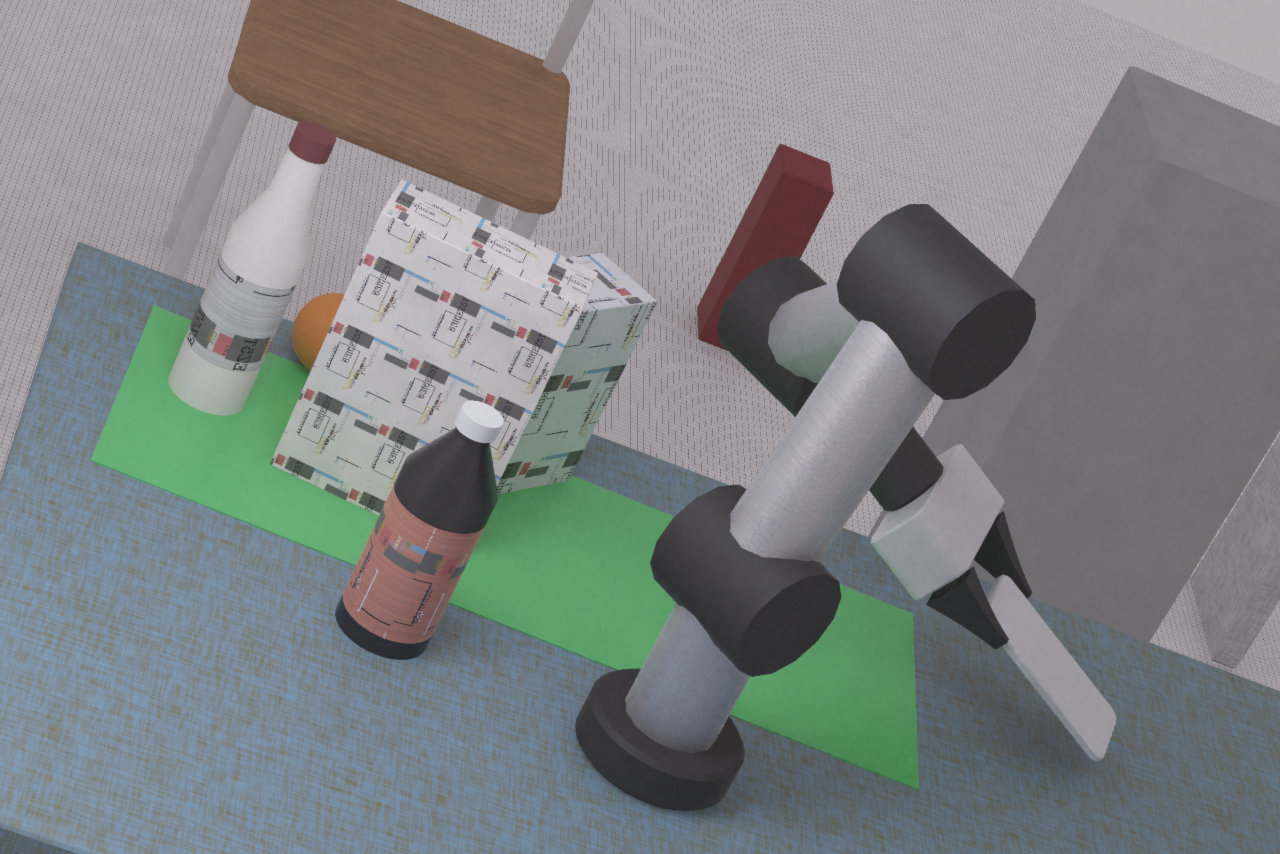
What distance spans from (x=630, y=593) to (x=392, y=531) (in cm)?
29.4

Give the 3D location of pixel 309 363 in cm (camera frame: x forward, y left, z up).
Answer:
(252.7, 25.3, 4.9)

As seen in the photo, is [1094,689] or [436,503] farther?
[1094,689]

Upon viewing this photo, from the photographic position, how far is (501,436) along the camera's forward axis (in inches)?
93.39

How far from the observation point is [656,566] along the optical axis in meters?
2.235

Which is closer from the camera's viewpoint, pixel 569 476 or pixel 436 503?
pixel 436 503

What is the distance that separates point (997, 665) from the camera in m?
2.621

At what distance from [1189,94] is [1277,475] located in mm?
1224

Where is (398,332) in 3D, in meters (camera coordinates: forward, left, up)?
(2.349, 0.172, 0.067)

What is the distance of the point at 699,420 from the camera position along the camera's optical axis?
481.2 centimetres

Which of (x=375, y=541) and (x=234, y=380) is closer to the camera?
(x=375, y=541)

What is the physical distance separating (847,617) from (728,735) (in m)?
0.301

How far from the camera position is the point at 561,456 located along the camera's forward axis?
100.15 inches

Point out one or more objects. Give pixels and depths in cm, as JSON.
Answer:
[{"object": "box", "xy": [429, 345], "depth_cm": 235.0}]

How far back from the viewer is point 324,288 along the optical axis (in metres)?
4.669

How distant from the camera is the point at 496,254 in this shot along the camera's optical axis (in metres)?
2.329

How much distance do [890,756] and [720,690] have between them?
0.246 meters

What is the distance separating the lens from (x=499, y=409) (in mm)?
2363
